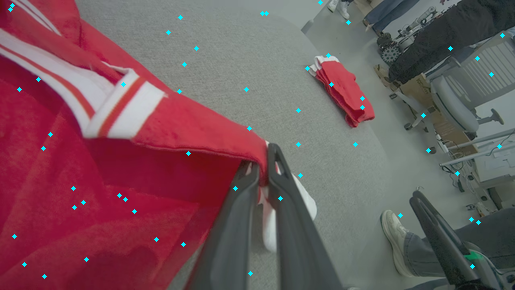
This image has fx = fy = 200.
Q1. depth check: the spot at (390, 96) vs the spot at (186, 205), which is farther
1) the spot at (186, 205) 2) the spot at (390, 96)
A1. 2

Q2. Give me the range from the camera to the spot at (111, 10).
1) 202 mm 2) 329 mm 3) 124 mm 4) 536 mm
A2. 1

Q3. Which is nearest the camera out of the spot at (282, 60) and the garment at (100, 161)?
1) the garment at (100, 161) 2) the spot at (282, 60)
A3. 1

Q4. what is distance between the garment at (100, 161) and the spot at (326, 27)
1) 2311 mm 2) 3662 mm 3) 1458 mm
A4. 1

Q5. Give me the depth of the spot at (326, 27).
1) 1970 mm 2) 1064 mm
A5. 1

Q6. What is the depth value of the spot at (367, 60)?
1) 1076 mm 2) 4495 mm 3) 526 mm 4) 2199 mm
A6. 4

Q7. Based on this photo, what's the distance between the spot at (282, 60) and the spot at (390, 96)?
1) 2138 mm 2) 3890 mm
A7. 1

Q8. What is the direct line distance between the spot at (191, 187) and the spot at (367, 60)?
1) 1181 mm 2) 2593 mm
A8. 2

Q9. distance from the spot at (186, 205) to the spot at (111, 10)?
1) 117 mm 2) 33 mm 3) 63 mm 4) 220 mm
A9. 4

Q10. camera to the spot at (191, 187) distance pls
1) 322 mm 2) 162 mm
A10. 2

